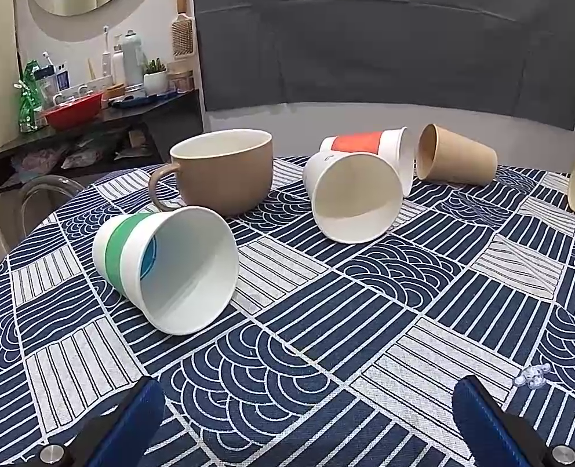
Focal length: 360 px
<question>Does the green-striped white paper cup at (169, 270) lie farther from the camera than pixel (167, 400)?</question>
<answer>yep</answer>
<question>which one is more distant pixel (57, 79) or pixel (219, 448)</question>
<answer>Pixel (57, 79), by depth.</answer>
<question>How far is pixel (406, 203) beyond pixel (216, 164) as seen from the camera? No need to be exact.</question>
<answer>58 mm.</answer>
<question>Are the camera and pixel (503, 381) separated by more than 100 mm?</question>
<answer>yep</answer>
